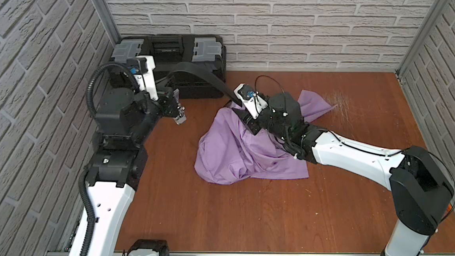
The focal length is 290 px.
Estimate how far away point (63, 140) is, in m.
0.835
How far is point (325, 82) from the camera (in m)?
1.209
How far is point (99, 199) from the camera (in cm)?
45.2
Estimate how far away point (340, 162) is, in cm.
58.3
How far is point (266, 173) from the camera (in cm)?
92.5
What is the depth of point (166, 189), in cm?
89.9
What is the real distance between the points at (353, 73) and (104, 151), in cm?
102.5
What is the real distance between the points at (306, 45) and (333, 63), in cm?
16.6
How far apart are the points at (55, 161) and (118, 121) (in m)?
0.487
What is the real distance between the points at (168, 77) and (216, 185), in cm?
40.7
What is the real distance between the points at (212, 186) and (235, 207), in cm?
9.8
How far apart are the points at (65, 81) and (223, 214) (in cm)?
61.3
